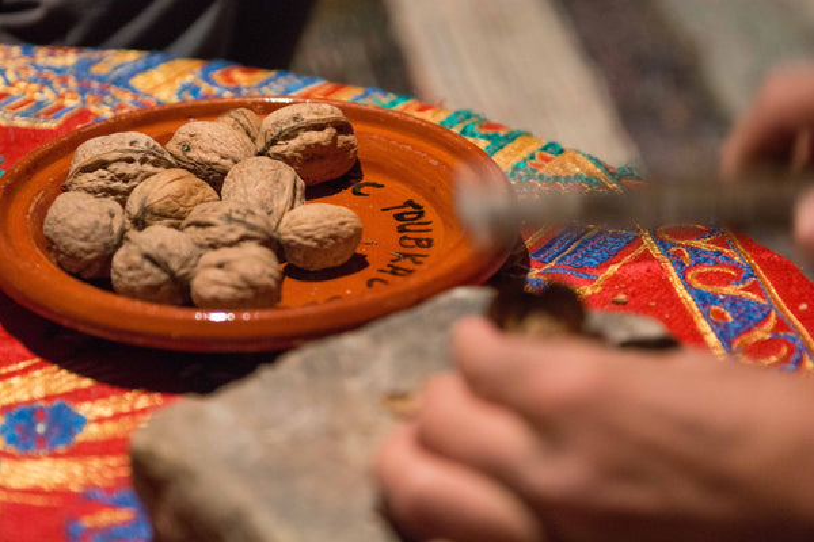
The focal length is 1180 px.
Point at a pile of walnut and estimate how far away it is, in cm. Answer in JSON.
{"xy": [206, 206], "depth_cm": 41.4}
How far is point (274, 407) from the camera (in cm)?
31.4
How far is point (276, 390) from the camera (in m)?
0.317
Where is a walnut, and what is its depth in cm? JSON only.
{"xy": [117, 172], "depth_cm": 43.5}
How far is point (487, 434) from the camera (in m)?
0.288
